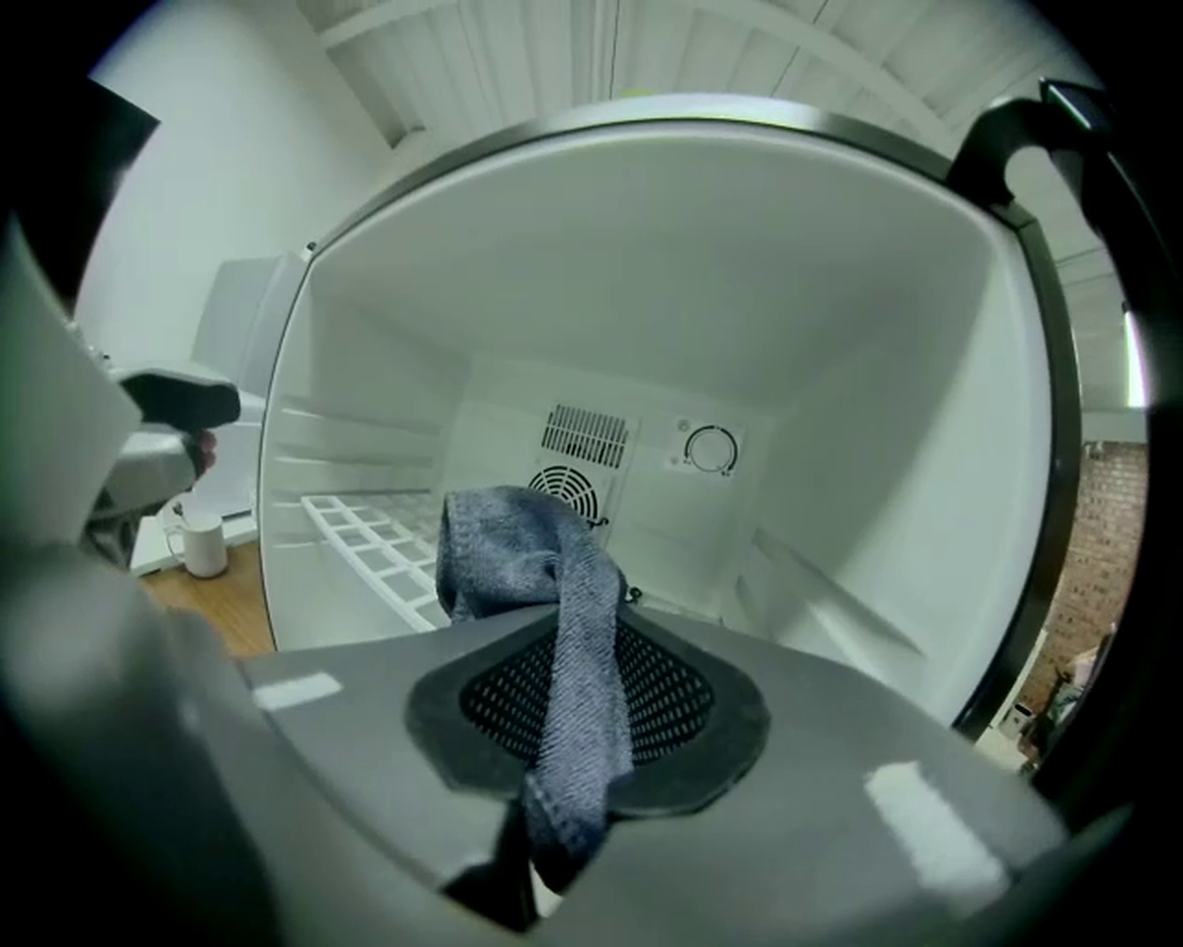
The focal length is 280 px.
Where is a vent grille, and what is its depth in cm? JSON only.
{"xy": [585, 435], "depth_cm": 27.6}
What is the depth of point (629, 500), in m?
0.258
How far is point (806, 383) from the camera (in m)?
0.133
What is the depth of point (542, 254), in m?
0.108
